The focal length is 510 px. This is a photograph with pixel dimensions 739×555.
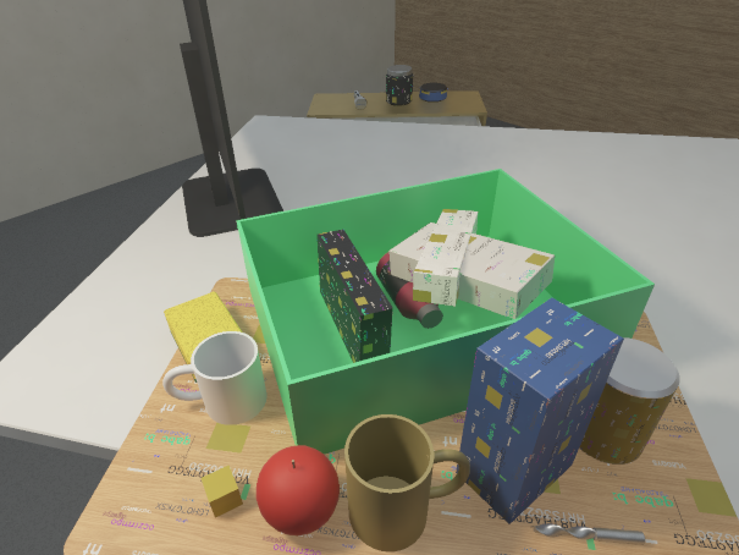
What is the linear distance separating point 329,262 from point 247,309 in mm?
155

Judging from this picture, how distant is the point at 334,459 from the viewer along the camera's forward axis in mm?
526

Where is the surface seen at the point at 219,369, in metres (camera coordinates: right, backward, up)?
(-0.177, -0.591, -0.108)

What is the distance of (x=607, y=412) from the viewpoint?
48.4 cm

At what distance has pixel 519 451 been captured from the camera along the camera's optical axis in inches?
16.39

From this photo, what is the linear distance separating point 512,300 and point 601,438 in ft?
0.515

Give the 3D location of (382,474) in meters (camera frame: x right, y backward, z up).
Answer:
(0.013, -0.504, -0.194)

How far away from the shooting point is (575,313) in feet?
1.430

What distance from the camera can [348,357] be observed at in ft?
2.080

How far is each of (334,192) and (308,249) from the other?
0.278 m

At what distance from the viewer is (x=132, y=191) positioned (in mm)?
2639

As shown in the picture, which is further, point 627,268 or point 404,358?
point 627,268

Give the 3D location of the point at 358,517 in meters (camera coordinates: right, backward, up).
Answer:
(-0.010, -0.439, -0.207)

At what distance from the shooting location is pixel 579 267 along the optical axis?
657mm

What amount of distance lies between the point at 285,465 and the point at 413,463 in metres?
0.119

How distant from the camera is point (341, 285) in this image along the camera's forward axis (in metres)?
0.602

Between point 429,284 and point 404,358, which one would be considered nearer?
point 404,358

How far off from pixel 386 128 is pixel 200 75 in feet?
1.768

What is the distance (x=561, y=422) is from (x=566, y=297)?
315 millimetres

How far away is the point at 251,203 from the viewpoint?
3.065 feet

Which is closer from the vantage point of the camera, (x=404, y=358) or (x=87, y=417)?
(x=404, y=358)
